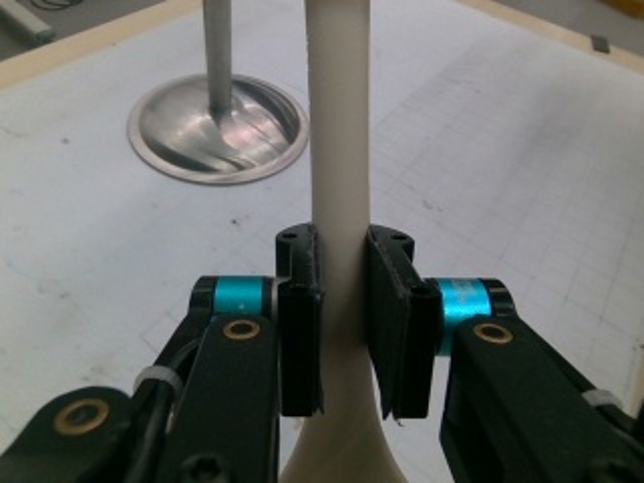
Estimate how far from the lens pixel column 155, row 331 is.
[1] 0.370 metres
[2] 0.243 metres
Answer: 2
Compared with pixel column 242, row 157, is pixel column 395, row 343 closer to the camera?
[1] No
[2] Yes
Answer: 2
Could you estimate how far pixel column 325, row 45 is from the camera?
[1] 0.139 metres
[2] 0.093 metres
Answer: 2
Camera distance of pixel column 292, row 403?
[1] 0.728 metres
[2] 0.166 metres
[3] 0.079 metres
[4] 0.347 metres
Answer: 3
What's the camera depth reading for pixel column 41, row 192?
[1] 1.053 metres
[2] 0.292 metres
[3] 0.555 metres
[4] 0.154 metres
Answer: 2
